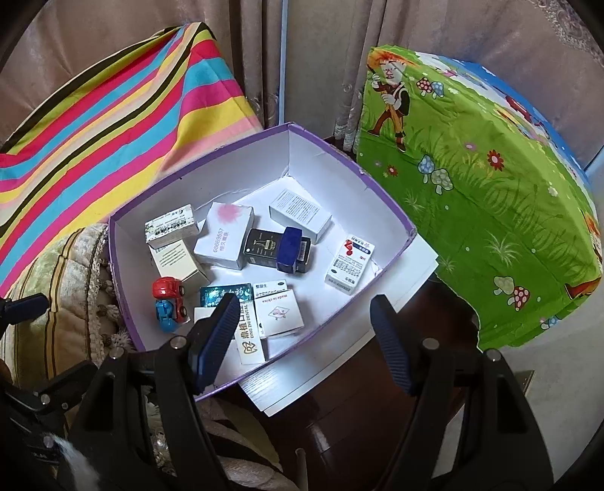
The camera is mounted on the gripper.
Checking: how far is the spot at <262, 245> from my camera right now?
11.4 inches.
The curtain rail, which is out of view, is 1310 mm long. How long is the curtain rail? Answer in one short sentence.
The curtain rail is 1310 mm long.
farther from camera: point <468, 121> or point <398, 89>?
Point <398, 89>.
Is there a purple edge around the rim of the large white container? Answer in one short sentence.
Yes, the rim of the white container has a purple edge.
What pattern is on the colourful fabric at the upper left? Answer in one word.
Stripes
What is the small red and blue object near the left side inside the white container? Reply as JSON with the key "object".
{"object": "toy"}
